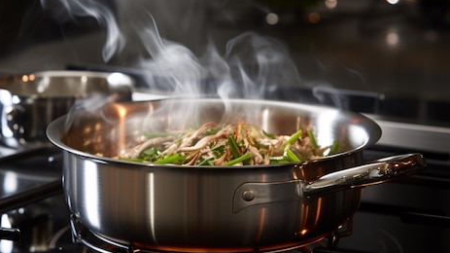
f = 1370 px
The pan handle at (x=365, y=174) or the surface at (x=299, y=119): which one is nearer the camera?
The pan handle at (x=365, y=174) is nearer the lens.
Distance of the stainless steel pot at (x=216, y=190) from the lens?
1124 millimetres.
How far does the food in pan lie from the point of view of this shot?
Around 1271 millimetres.
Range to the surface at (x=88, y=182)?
It's roughly 1171 millimetres from the lens.
